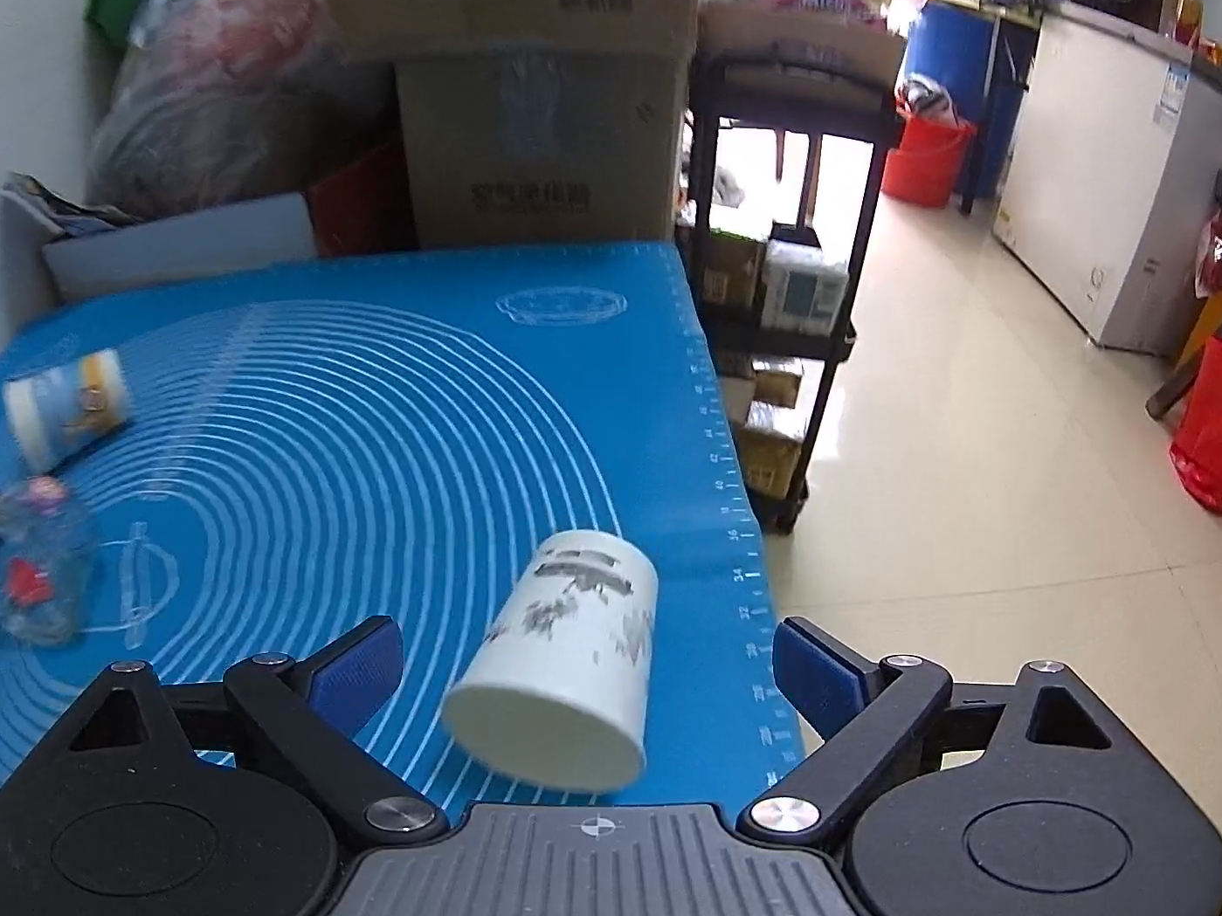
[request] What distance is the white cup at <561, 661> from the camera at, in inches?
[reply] 7.4 inches
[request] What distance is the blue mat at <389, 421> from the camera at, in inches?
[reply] 14.2 inches
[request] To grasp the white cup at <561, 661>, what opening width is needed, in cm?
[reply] 5.7 centimetres
